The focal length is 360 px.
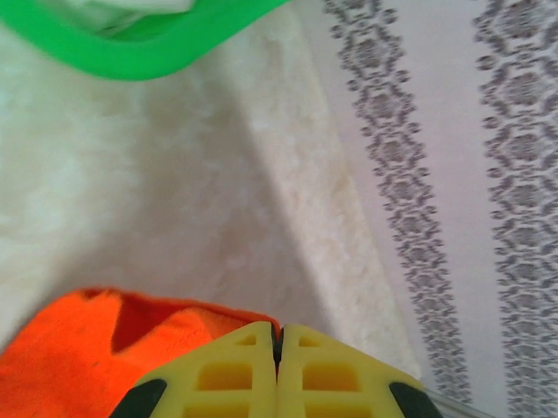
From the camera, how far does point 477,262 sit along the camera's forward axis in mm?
472

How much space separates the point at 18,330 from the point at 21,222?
0.069m

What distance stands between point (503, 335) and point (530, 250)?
193 mm

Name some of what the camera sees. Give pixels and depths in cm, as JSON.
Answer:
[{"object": "cloth", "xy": [73, 354], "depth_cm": 23.7}]

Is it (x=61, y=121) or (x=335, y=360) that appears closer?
(x=335, y=360)

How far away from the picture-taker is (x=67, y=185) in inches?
9.24

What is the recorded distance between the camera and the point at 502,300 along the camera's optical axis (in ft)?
1.615

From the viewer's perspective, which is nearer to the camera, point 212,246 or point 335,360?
point 335,360

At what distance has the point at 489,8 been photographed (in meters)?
0.288

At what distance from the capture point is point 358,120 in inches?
16.89

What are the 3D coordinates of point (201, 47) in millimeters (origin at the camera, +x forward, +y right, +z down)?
(191, -41, -86)

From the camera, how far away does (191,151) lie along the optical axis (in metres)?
0.304

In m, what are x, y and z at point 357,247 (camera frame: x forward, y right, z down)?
(0.523, 0.114, 0.057)

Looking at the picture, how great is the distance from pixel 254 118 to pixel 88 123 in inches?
6.19

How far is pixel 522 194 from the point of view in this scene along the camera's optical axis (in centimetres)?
37.5

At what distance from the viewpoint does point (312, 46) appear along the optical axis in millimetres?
399

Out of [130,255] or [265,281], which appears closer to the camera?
[130,255]

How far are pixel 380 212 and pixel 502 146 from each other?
0.616ft
